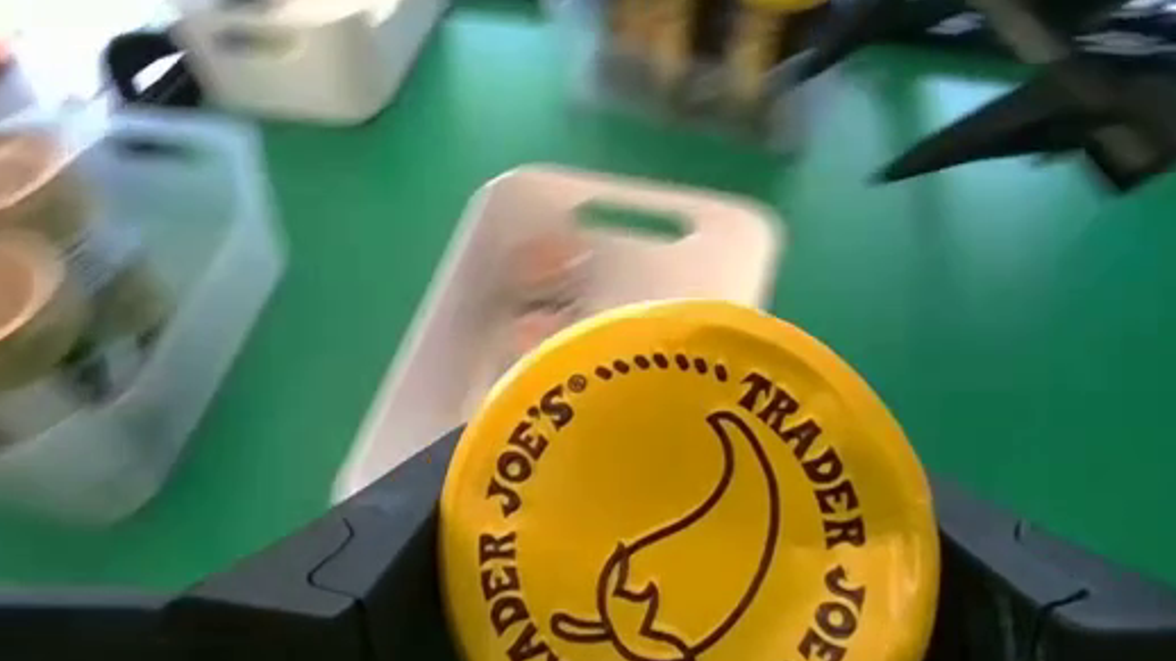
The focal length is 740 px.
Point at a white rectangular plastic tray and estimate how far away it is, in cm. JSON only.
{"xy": [716, 262], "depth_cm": 36.1}
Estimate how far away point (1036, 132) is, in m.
0.290
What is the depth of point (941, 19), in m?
0.534
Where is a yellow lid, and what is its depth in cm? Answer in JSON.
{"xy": [691, 541], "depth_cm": 7.2}
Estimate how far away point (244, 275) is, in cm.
37.5
